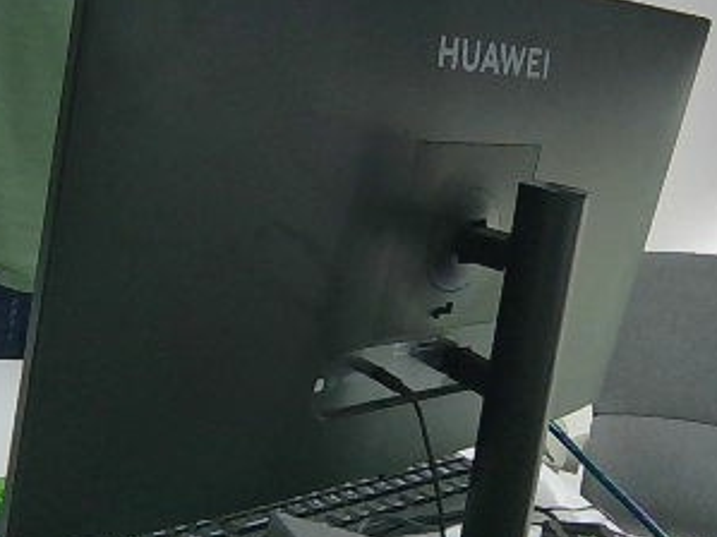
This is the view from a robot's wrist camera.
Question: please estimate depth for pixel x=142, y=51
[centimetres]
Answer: About 48.2 centimetres.

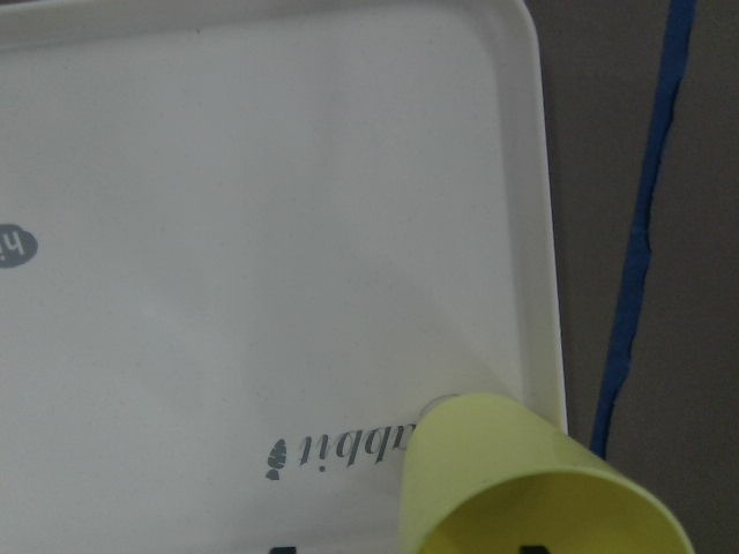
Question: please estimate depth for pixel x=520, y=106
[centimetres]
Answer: About 19.5 centimetres.

